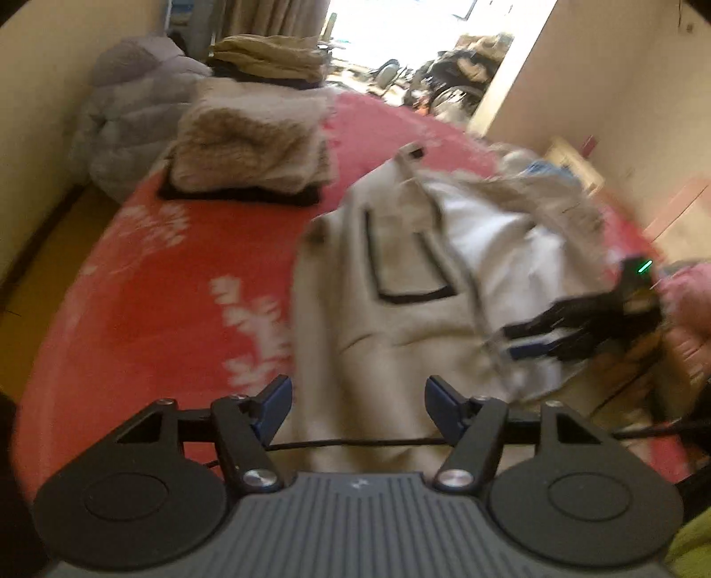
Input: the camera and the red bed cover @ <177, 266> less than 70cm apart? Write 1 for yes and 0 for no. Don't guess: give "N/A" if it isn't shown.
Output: 1
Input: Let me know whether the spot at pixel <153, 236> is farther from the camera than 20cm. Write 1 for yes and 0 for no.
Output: 1
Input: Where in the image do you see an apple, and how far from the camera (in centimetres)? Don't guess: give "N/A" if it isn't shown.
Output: N/A
